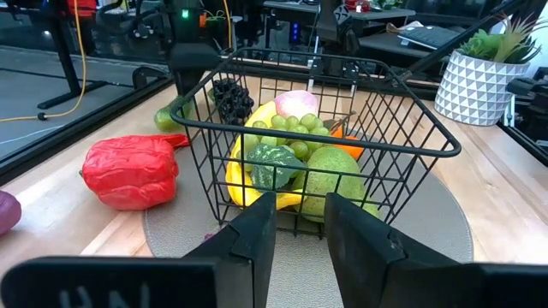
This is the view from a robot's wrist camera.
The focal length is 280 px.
Compute the distance along the gripper's forward axis from the finger tips to the curved yellow toy banana. Measure in centimetres. Answer: 13.5 cm.
Is the curved yellow toy banana on the gripper's line, within 5 cm? (Y/N) Answer: N.
